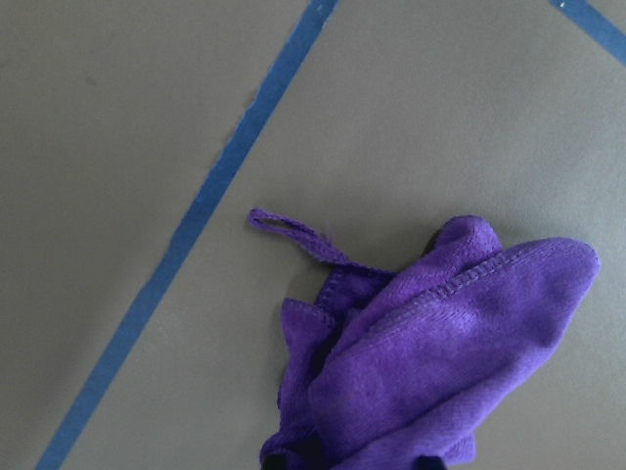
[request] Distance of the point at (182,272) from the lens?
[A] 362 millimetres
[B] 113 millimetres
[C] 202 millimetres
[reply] C
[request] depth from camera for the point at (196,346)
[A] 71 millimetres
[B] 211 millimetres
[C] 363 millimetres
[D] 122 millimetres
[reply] B
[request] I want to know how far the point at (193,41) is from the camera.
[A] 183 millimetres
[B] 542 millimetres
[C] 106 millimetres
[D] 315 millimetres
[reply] A
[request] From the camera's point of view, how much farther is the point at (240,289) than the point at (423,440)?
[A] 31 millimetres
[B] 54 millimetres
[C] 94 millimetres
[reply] B
